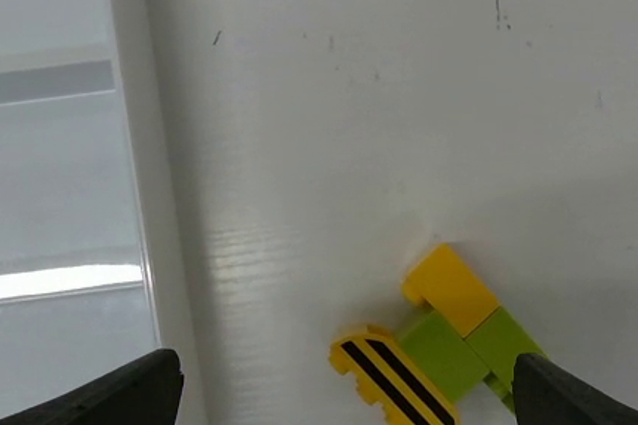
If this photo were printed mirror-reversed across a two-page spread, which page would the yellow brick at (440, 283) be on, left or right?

left

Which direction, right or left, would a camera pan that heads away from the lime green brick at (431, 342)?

left

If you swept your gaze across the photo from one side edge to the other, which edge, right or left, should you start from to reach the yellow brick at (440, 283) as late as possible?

left

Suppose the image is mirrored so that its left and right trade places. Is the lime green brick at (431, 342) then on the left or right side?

left

